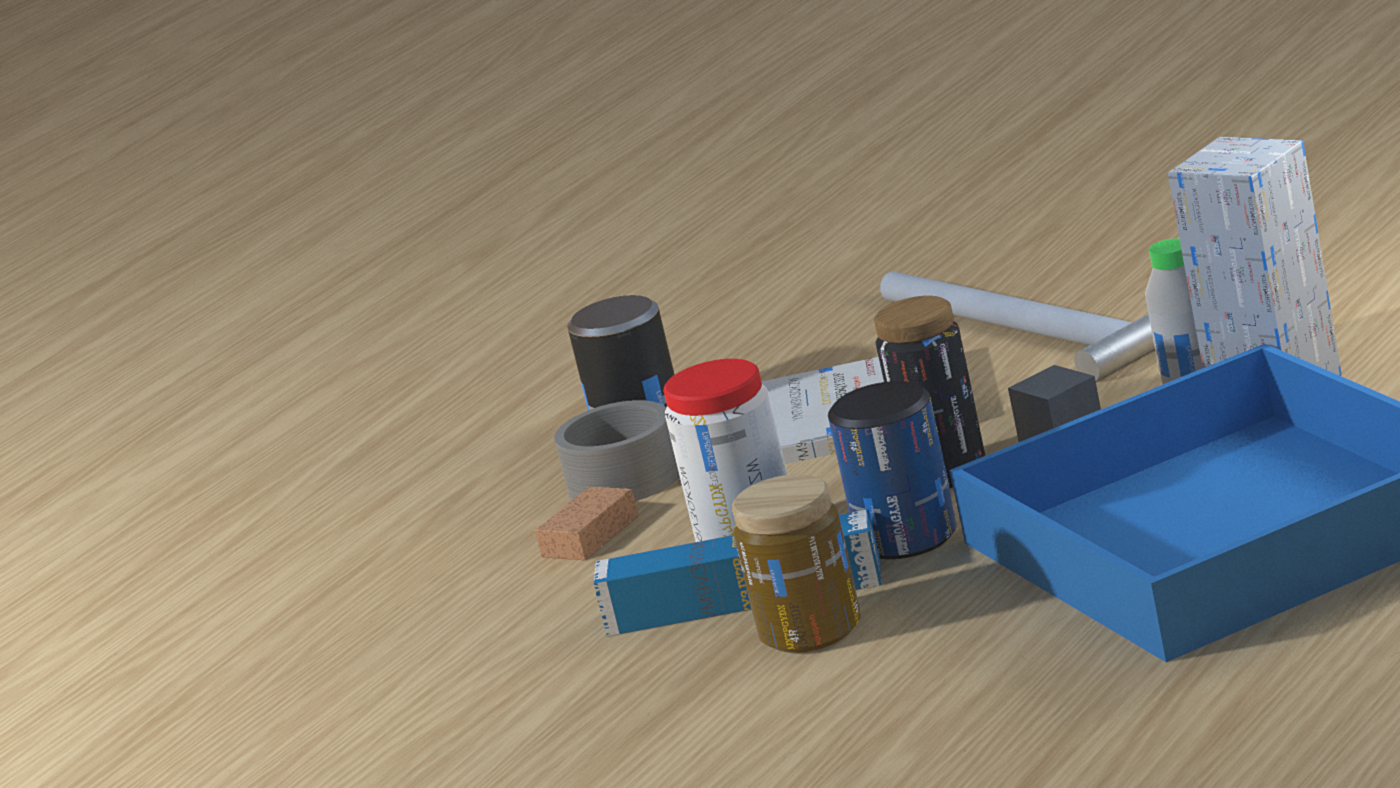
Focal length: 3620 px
Question: Could you figure out which of the surface at (441, 360) and the box at (586, 523) is farther away?
Answer: surface at (441, 360)

Question: What's the as-the-crow-flies distance from the hammer at (1037, 318) to the surface at (895, 479)? [m] Number only.
Answer: 0.39

Question: camera to the hammer at (1037, 318) distance pls
[m] Number only.
Answer: 2.90

